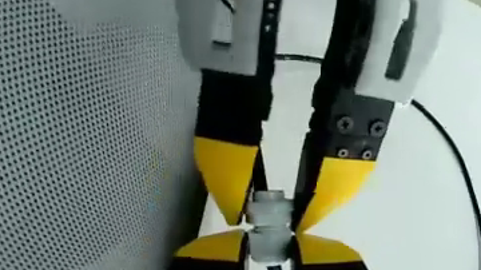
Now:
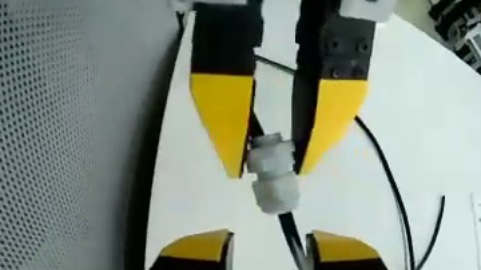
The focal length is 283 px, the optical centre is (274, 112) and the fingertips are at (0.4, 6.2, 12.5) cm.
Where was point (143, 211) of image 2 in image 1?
[195, 223]
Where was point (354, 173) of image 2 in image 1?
[432, 186]
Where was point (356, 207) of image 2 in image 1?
[429, 228]
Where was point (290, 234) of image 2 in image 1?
out of view
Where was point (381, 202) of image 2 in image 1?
[459, 223]
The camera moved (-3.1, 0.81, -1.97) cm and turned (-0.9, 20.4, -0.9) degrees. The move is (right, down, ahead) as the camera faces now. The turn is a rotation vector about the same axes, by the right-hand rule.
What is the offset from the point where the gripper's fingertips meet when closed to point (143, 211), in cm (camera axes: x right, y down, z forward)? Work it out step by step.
Match in image 1: (195, 223)
Lens distortion: too large to triangulate
Depth by eye ≈ 21.6 cm
Right of the camera ≈ -11.3 cm
Down from the camera ≈ 8.7 cm
From the fingertips = (right, down, depth) - fingertips = (-11.3, 8.7, 21.6) - (0.4, 6.2, 12.5) = (-11.7, 2.5, 9.1) cm
Would the fingertips close on that exact spot? no
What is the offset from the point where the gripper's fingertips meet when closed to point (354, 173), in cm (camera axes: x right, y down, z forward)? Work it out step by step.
Match in image 1: (432, 186)
Lens distortion: too large to triangulate
Depth by eye ≈ 33.1 cm
Right of the camera ≈ 9.9 cm
Down from the camera ≈ 7.5 cm
From the fingertips = (right, down, depth) - fingertips = (9.9, 7.5, 33.1) - (0.4, 6.2, 12.5) = (9.5, 1.3, 20.6) cm
Would the fingertips close on that exact spot? no
